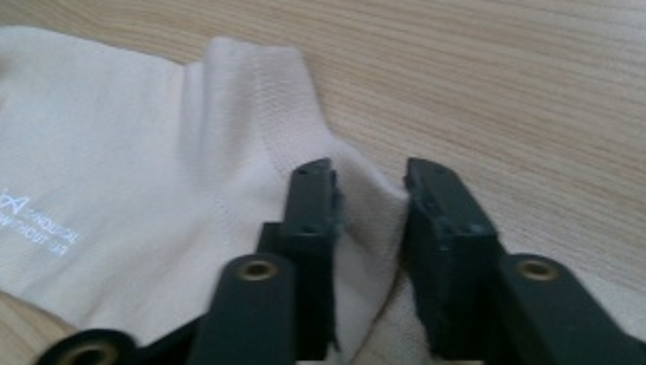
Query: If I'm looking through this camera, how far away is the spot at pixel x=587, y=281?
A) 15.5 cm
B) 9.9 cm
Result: B) 9.9 cm
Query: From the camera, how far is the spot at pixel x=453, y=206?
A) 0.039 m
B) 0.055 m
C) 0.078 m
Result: C) 0.078 m
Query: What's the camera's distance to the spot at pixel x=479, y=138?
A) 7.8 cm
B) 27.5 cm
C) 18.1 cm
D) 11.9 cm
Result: D) 11.9 cm
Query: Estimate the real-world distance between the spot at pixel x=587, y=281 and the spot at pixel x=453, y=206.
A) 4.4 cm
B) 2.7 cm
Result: A) 4.4 cm
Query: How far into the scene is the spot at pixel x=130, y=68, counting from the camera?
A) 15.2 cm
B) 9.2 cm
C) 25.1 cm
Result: A) 15.2 cm
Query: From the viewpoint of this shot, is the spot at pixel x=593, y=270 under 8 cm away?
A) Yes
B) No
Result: B) No
